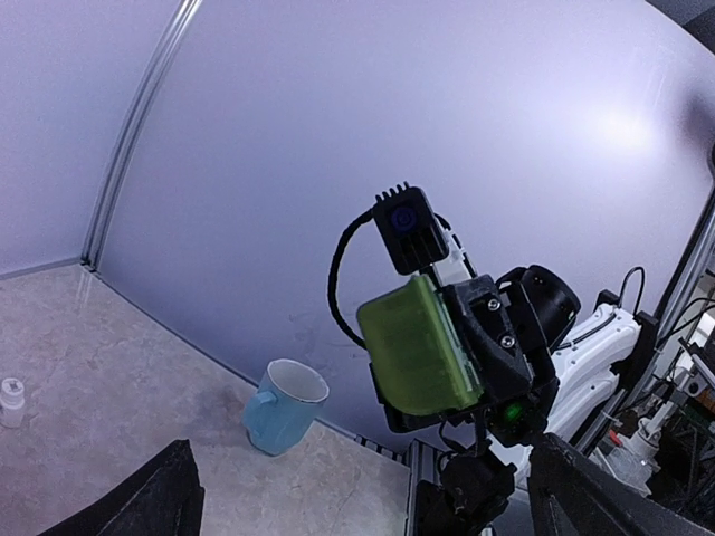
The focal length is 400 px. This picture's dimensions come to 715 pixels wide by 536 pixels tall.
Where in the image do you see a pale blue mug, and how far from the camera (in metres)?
(279,403), 0.431 metres

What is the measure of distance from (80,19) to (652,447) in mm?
1710

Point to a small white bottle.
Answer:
(11, 400)

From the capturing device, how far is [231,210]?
25.24 inches

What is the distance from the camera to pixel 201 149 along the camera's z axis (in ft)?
2.076

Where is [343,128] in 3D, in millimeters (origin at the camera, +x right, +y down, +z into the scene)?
(-24, -218, 591)

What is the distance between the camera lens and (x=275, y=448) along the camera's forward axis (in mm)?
460

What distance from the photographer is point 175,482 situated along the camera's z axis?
8.2 centimetres

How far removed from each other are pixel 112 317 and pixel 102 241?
0.767 ft

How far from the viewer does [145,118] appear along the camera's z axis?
0.640 metres

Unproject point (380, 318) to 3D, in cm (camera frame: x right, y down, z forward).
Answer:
(0.6, 1.4, 11.2)

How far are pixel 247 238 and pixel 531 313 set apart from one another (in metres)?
0.527

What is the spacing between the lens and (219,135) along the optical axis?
2.045 feet

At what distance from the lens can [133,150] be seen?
65.2cm

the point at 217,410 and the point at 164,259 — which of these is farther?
the point at 164,259

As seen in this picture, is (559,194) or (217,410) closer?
(217,410)

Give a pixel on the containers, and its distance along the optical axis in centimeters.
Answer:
(419,347), 10.6 centimeters

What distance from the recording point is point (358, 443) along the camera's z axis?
0.580 meters

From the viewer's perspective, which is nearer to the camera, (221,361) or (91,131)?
(91,131)

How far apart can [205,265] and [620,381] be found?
682 mm
